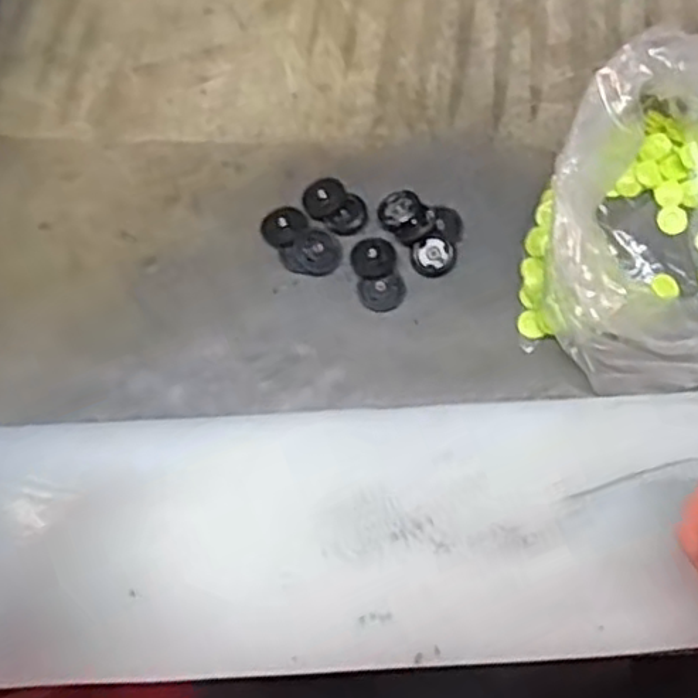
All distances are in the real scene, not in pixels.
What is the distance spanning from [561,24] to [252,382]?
23.2cm

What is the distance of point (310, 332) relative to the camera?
36.0 cm

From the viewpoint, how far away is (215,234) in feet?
1.23

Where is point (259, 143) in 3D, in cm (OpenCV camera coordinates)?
(-4.2, -9.7, 38.9)

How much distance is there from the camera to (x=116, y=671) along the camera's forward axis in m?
0.32

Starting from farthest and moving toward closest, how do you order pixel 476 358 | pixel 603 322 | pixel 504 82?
pixel 504 82 > pixel 476 358 > pixel 603 322

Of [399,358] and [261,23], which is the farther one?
[261,23]

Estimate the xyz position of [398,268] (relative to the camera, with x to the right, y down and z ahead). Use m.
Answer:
(0.022, -0.036, 0.362)

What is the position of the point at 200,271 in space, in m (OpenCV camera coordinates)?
(-0.065, -0.035, 0.372)

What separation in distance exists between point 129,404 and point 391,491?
0.11m

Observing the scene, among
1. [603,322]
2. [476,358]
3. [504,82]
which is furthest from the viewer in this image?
[504,82]

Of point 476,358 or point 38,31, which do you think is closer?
point 476,358

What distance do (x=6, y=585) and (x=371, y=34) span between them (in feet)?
0.94

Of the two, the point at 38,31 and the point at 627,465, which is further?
the point at 38,31

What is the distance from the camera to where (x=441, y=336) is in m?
0.35

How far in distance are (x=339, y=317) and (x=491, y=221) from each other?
0.08 m

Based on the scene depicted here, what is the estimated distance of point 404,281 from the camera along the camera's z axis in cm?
36.1

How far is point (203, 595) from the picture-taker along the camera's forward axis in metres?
0.32

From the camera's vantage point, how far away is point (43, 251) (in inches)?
14.85

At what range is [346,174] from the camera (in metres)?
0.38

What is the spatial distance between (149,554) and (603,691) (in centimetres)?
23.4

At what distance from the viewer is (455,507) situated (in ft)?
1.07

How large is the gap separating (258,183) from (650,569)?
232mm
